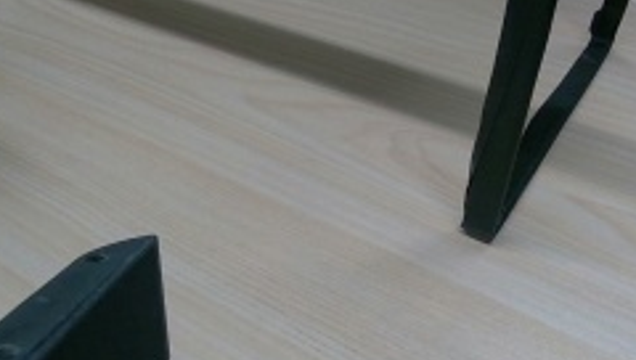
Can you see a wooden tabletop? Yes
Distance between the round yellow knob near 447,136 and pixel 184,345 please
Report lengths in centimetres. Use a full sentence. I can't tell, because I don't see any round yellow knob.
